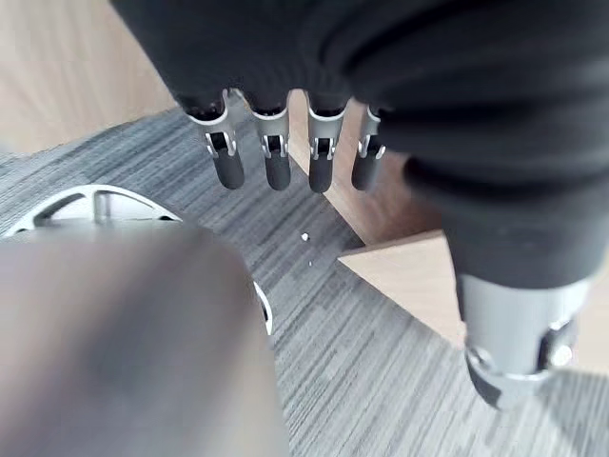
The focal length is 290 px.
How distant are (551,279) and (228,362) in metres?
0.10

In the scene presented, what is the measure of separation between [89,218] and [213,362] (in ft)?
0.47

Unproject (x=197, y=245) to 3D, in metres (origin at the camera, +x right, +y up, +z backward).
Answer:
(-0.061, -0.004, -0.152)

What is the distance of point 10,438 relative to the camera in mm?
64

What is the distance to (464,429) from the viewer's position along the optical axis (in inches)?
30.80

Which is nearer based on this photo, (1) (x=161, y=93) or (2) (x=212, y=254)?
(2) (x=212, y=254)

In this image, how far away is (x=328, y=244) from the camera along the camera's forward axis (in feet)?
2.31

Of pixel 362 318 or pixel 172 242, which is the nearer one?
pixel 172 242

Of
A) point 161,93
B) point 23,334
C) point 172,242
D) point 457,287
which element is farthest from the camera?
point 161,93

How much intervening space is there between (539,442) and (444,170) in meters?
1.29

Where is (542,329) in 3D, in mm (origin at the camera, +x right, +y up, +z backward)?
(40, -16, -50)

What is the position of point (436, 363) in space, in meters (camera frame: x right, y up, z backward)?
(0.336, -0.341, -0.783)

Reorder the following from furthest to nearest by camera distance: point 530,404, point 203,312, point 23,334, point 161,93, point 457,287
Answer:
1. point 530,404
2. point 161,93
3. point 203,312
4. point 23,334
5. point 457,287

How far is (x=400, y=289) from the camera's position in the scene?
0.67 m

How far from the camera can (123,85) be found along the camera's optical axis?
422 mm

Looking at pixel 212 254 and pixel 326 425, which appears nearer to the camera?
pixel 212 254

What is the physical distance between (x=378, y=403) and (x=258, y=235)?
485 mm

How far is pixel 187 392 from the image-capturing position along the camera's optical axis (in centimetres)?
8.9

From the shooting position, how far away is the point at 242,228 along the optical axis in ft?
2.02

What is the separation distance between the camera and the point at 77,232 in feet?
0.48

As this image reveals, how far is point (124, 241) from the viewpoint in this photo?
13.5 cm

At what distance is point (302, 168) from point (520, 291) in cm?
68.4

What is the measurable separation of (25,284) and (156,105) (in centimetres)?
50.9
